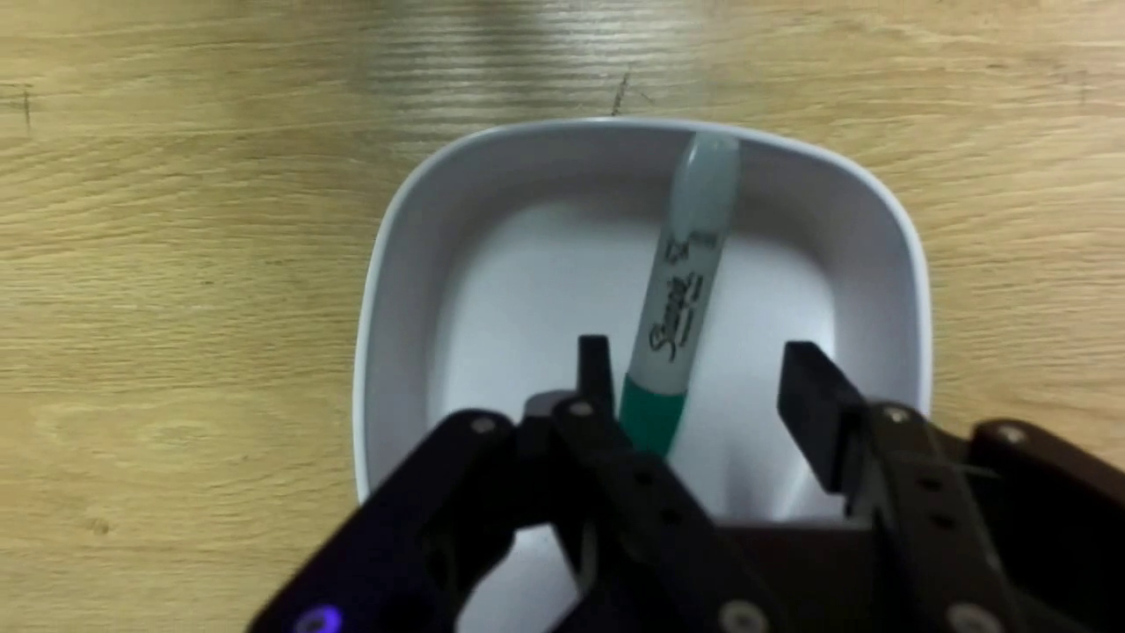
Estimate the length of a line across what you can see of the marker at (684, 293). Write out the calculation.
Physical span ≈ 2.0 cm
Endpoints: (648, 284), (708, 299)
Span in pixels = √((708 - 648)² + (299 - 284)²) = 62 px
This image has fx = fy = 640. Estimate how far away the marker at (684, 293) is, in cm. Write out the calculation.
Depth = focal length · physical span / span in pixels = 640 · 2.0 / 62 = 20.6 cm
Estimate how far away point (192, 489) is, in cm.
27.6
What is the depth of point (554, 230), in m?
0.259
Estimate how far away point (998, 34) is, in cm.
24.9
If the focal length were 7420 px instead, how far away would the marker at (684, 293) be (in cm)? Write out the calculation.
Depth = focal length · physical span / span in pixels = 7420 · 2.0 / 62 = 239.4 cm
